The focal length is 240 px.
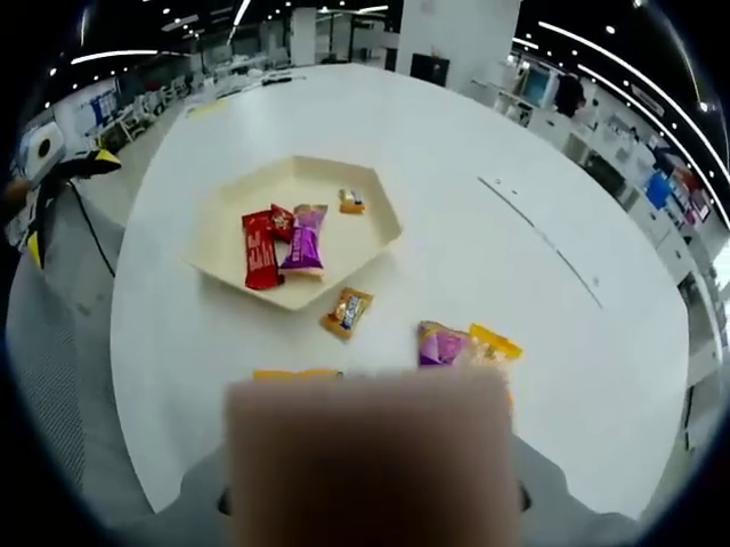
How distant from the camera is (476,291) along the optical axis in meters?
0.219

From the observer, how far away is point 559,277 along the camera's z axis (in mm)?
241

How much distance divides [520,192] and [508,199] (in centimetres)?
5.7

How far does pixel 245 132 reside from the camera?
40.9 centimetres

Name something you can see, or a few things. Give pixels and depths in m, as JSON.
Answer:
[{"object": "table", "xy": [548, 296], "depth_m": 0.222}]

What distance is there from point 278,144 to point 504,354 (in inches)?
17.67

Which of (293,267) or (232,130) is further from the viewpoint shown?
(232,130)

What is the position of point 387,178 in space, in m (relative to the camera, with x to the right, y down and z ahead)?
(0.023, -0.125, 0.317)

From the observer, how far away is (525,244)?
267 mm

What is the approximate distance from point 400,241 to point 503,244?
5.15 inches

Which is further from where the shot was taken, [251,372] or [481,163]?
[481,163]

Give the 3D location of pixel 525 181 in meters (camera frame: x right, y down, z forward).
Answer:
(0.296, -0.168, 0.374)

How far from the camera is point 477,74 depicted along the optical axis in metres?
1.799

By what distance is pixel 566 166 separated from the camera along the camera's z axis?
502 millimetres

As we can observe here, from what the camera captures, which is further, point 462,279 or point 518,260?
point 518,260

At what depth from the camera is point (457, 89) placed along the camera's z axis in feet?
6.682

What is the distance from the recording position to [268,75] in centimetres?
95.7

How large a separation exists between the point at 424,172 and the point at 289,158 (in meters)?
0.196
